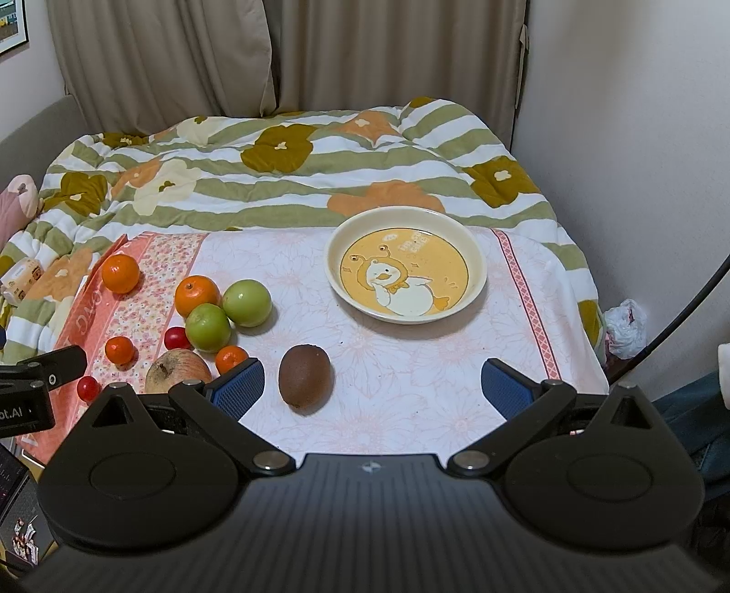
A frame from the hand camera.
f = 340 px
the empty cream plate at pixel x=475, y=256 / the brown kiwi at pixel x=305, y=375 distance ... 26.0 cm
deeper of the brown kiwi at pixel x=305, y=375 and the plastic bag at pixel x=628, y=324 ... The plastic bag
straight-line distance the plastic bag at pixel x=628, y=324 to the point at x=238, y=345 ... 87.3 cm
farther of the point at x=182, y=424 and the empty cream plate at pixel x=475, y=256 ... The empty cream plate at pixel x=475, y=256
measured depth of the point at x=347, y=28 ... 109.7 cm
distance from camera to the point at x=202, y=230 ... 82.3 cm
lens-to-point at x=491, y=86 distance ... 127.4 cm
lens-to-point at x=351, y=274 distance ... 43.2 cm
